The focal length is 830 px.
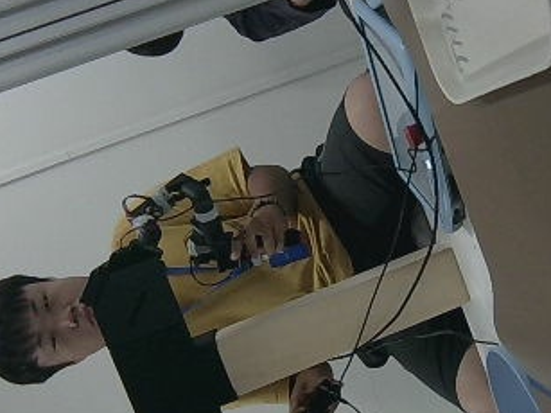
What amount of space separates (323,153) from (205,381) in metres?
0.543

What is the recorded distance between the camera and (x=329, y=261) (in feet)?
5.452

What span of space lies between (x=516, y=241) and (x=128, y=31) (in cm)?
32.9

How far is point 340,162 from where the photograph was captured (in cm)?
154.5

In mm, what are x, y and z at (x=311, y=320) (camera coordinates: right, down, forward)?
(55, 176, 1284)

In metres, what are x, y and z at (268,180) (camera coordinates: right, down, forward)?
(-0.014, -0.054, 1.766)

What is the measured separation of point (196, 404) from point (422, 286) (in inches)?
15.36

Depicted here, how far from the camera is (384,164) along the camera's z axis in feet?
4.859

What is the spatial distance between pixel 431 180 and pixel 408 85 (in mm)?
138

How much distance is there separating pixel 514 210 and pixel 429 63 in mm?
136

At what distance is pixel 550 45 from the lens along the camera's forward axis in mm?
370

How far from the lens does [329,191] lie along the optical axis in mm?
1659

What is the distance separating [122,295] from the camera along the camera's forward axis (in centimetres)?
126.3

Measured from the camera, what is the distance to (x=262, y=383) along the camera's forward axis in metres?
1.279

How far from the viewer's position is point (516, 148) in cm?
50.6

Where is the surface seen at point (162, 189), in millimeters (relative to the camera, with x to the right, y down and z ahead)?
(-180, -27, 1367)

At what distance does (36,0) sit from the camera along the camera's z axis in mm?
644
